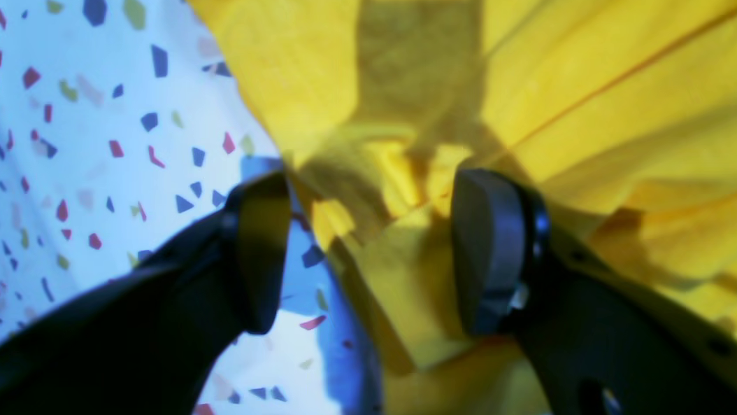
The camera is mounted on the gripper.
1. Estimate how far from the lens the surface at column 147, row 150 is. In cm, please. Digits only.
17.0
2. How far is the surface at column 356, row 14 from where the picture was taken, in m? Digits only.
0.116
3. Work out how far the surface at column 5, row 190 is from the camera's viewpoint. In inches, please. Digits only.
8.7
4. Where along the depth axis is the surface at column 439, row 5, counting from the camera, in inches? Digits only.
4.2
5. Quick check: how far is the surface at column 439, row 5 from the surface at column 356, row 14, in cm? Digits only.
2.5
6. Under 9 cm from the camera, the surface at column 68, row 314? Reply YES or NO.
YES.
